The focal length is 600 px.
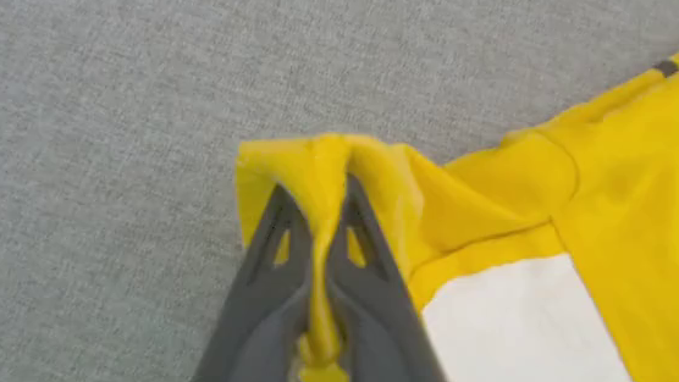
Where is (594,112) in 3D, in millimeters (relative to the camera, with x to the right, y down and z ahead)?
(83, -26, 201)

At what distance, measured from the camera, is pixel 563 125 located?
0.637 feet

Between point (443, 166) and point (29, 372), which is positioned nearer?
point (29, 372)

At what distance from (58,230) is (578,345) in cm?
14.8

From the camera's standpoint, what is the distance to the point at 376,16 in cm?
20.8

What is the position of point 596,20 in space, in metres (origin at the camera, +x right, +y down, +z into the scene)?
(0.095, -0.064, 0.225)

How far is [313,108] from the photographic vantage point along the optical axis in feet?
0.621

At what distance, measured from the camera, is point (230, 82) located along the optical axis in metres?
0.188

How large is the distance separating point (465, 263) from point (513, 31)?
0.303 ft

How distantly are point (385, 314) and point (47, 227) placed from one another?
0.405ft

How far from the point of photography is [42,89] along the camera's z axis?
0.581 feet

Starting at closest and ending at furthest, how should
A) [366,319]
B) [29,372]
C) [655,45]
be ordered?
[366,319] → [29,372] → [655,45]

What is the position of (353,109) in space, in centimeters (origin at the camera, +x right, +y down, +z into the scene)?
(0.4, -2.6, 19.1)

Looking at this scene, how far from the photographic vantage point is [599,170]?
0.185 m

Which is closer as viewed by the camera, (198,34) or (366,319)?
(366,319)

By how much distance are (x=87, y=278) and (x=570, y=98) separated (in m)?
0.165

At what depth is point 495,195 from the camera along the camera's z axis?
181mm

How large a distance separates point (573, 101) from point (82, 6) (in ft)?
0.555

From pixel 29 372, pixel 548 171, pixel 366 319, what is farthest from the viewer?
pixel 548 171

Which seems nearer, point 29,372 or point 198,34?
point 29,372

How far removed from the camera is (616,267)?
182 mm

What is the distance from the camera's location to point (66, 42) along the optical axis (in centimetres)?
18.5
